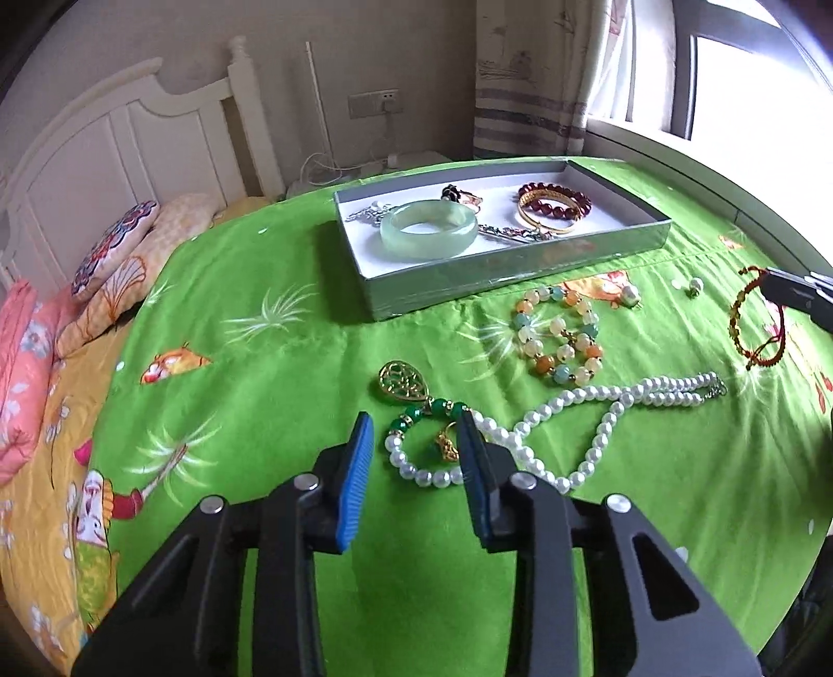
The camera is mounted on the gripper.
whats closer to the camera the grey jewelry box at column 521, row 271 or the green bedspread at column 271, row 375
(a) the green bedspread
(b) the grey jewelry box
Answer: (a) the green bedspread
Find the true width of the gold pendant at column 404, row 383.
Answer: 2.1 centimetres
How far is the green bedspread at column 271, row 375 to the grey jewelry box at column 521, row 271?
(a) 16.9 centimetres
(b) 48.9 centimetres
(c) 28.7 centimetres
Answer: (a) 16.9 centimetres
